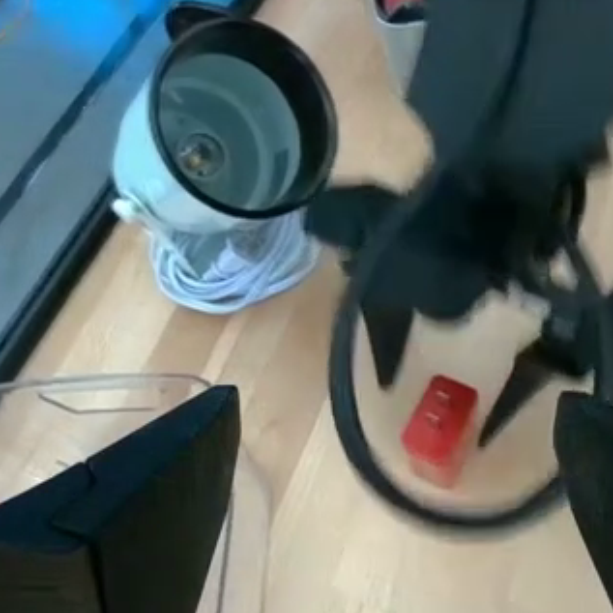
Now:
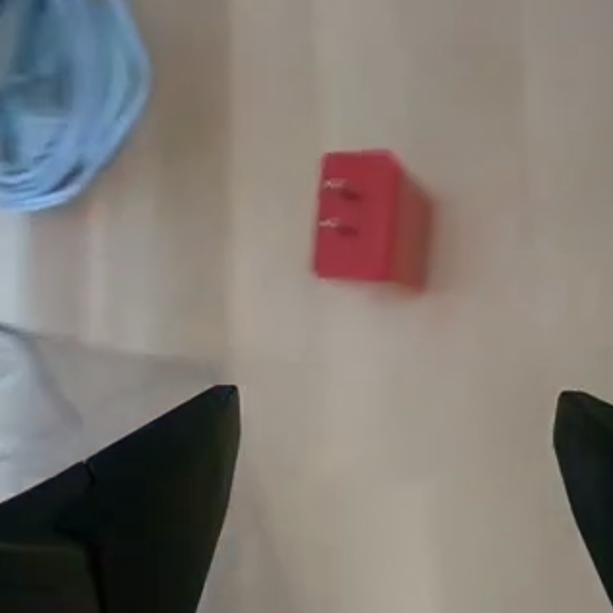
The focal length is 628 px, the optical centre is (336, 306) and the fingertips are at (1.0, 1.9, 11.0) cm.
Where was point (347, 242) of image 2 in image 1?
[432, 431]
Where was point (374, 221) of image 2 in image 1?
[454, 426]
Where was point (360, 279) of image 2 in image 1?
[425, 458]
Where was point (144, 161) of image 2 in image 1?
[282, 312]
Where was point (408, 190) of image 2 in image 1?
[476, 417]
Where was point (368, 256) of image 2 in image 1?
[439, 445]
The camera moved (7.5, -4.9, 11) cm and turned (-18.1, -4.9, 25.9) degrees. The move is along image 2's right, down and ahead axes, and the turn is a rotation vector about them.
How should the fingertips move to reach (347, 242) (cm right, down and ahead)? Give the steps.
In image 1: (432, 431)
Lens distortion: small
Without the rotation = (432, 431) rotated by (18.1, 4.9, -25.9) degrees = (488, 170)
Parallax in x = 488 - 347 = 141 px
Pixels from centre = 488 - 336 = 152 px
Depth = (focal length * move right - pixels from centre * move ahead) / parallax = (628 * 7.5 - 152 * 11) / 141 = (4710 - 1672) / 141 = 3038 / 141 = 21.5 cm
Right of the camera = (x - centre x) * depth / focal length = (347 - 336) * 21.5 / 628 = 0.4 cm
Down from the camera = (y - centre y) * depth / focal length = (242 - 306) * 21.5 / 628 = -2.2 cm
From the fingertips = (right, down, depth) - fingertips = (0.4, -2.2, 21.5) - (1.0, 1.9, 11.0) = (-0.6, -4.1, 10.5) cm
Is that point where the fingertips would close? no
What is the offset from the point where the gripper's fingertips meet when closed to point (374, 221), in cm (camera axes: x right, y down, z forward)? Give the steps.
In image 1: (454, 426)
Lens distortion: small
Without the rotation = (454, 426) rotated by (18.1, 4.9, -25.9) degrees = (507, 155)
Parallax in x = 507 - 374 = 133 px
Pixels from centre = 507 - 336 = 171 px
Depth = (focal length * move right - pixels from centre * move ahead) / parallax = (628 * 7.5 - 171 * 11) / 133 = (4710 - 1881) / 133 = 2829 / 133 = 21.3 cm
Right of the camera = (x - centre x) * depth / focal length = (374 - 336) * 21.3 / 628 = 1.3 cm
Down from the camera = (y - centre y) * depth / focal length = (221 - 306) * 21.3 / 628 = -2.9 cm
From the fingertips = (right, down, depth) - fingertips = (1.3, -2.9, 21.3) - (1.0, 1.9, 11.0) = (0.3, -4.8, 10.3) cm
Is that point where the fingertips would close? no
